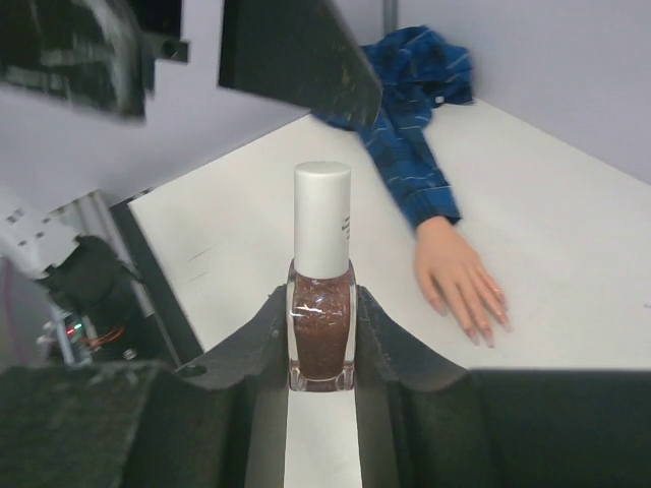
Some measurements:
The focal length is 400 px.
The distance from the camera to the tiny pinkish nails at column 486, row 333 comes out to 49.0 centimetres.
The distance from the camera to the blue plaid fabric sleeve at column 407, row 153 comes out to 68.8 centimetres.
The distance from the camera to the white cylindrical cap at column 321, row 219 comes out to 11.1 centimetres.
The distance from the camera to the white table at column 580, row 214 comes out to 60.1 centimetres.
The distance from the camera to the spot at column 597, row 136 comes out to 65.2 centimetres.
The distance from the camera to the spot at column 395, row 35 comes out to 78.5 centimetres.
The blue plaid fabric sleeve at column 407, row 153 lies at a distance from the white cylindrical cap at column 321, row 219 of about 61.5 centimetres.
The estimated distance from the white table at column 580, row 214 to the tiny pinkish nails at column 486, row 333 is 27.1 centimetres.
